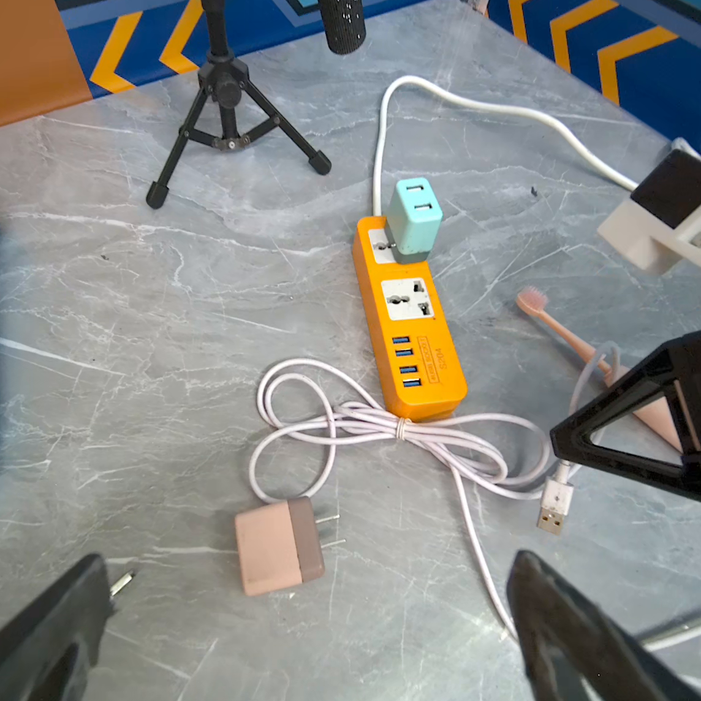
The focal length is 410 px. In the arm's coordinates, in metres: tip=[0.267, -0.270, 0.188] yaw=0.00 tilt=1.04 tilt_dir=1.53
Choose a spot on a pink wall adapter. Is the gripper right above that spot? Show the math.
Pink wall adapter: at (276, 549)
Going straight down, the gripper lands at: (290, 601)
Gap right in the image ≈ -0.009 m
Gap up in the image ≈ 0.022 m
Image right, in the arm's axes = (cos(yaw), sin(yaw)) = (cos(0.00), sin(0.00)) = (1.000, 0.000)
Image up, in the arm's axes = (-sin(yaw), cos(yaw)) = (0.000, 1.000)
Move = gap right * image right + gap up * image up = -0.009 * (1.000, 0.000) + 0.022 * (0.000, 1.000) = (-0.009, 0.022) m
Target = tip + move = (0.267, -0.270) + (-0.009, 0.022) = (0.258, -0.248) m
Length of the move = sqrt((-0.009)^2 + 0.022^2) = 0.024 m
Lined up (within 0.02 m)? 0.024 >= 0.02, so no
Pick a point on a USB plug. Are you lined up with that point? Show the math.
USB plug: at (556, 506)
Going straight down, the gripper lands at: (290, 601)
Gap right in the image ≈ 0.153 m
Gap up in the image ≈ 0.043 m
Image right, in the arm's axes = (cos(yaw), sin(yaw)) = (cos(0.00), sin(0.00)) = (1.000, 0.000)
Image up, in the arm's axes = (-sin(yaw), cos(yaw)) = (0.000, 1.000)
Move = gap right * image right + gap up * image up = 0.153 * (1.000, 0.000) + 0.043 * (0.000, 1.000) = (0.153, 0.043) m
Target = tip + move = (0.267, -0.270) + (0.153, 0.043) = (0.420, -0.227) m
Length of the move = sqrt(0.153^2 + 0.043^2) = 0.159 m
Lined up (within 0.02 m)? 0.159 >= 0.02, so no
